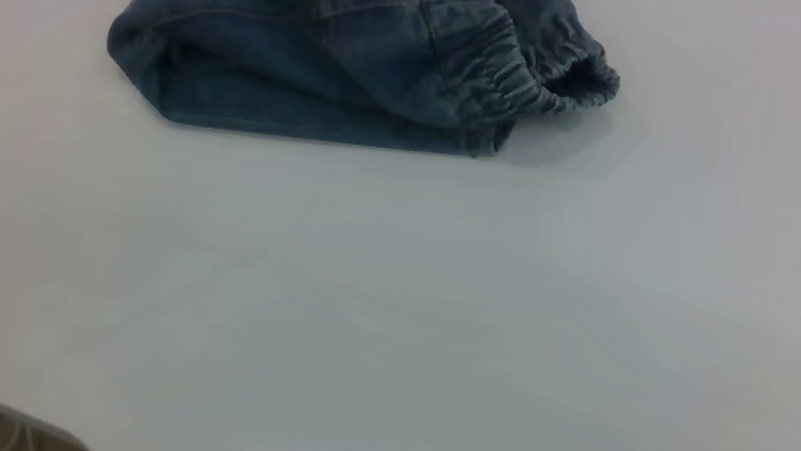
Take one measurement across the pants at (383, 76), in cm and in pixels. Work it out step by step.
Real size: about 28.9 cm
Opposite edges: (126, 76), (617, 76)
Size in the image = 617 - 126 = 491 px
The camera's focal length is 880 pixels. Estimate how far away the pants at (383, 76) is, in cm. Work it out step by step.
Distance = focal length * real size / size in the image = 880 * 28.9 / 491 = 51.8 cm
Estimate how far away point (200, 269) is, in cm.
48.3
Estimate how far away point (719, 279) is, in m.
0.466
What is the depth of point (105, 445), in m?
0.435
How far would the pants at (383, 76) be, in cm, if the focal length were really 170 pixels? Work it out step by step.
Distance = focal length * real size / size in the image = 170 * 28.9 / 491 = 10.0 cm
